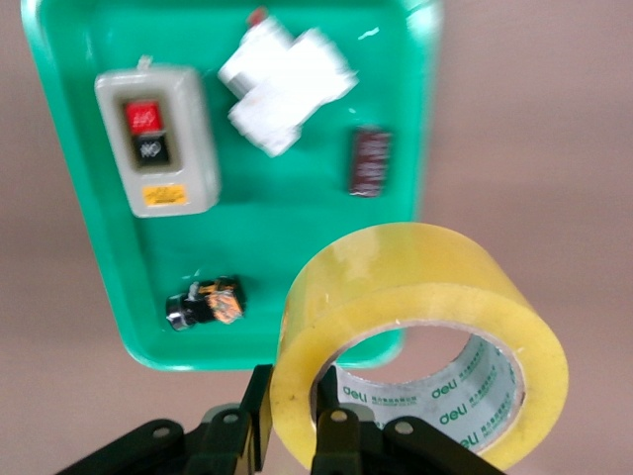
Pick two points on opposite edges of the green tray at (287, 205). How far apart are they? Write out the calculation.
Physical size: about 26.3 cm
Edge pixels: (74, 185), (418, 185)
Apparent size = 418 - 74 = 344 px
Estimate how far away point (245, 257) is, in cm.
35.2
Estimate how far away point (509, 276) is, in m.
0.36
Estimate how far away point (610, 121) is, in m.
0.30
